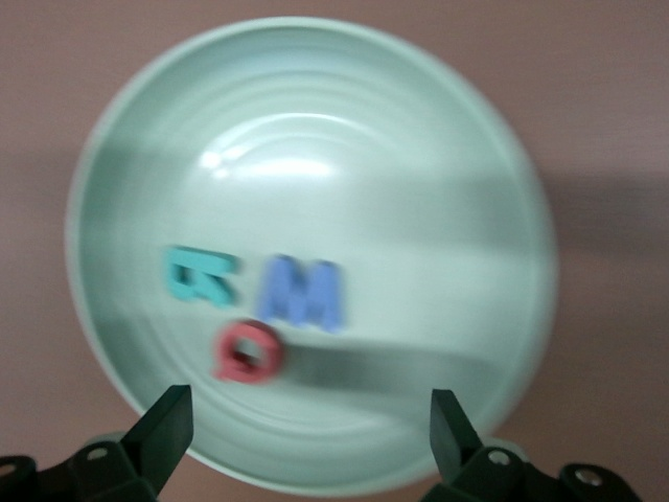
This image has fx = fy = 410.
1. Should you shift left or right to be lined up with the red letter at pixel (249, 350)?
left
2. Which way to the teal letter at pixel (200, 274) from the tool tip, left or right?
left
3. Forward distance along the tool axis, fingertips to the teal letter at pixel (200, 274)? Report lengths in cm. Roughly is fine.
3 centimeters
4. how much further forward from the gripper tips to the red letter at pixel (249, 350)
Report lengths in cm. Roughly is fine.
4 centimeters
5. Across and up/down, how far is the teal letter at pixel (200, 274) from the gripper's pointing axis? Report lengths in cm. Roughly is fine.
5 centimeters to the left, then 5 centimeters up
